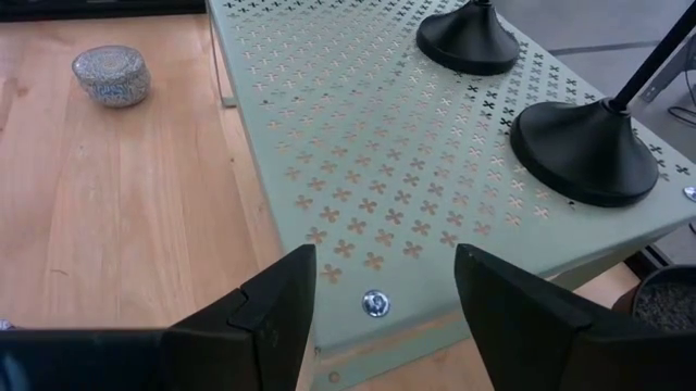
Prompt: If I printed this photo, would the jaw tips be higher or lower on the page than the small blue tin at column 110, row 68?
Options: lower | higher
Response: lower

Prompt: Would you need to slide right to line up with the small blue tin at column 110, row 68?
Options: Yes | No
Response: No

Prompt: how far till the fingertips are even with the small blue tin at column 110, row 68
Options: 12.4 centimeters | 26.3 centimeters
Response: 26.3 centimeters

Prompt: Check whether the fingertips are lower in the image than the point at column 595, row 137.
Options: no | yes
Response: yes

